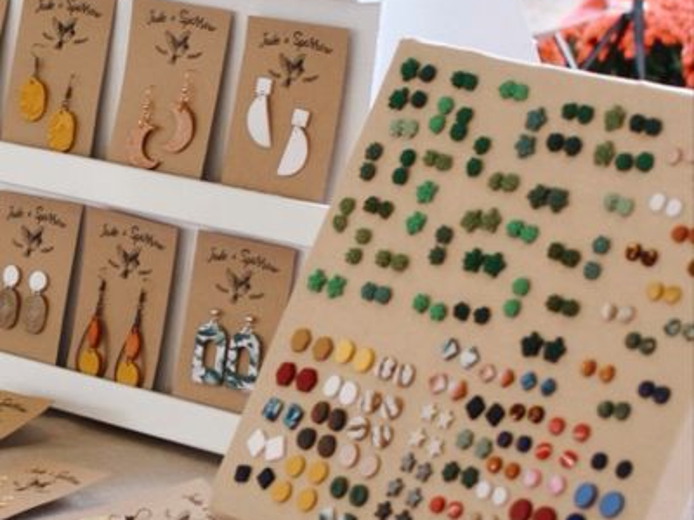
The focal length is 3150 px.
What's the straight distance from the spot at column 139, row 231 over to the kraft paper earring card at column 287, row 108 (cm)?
Roughly 13.1 centimeters.
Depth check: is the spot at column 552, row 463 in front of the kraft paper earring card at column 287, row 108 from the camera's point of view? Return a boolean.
True
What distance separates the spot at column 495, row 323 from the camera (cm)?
Maybe 160.7 centimeters.
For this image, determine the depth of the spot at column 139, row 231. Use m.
1.936 meters from the camera.
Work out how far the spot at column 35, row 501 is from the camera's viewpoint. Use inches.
The depth is 71.3 inches.
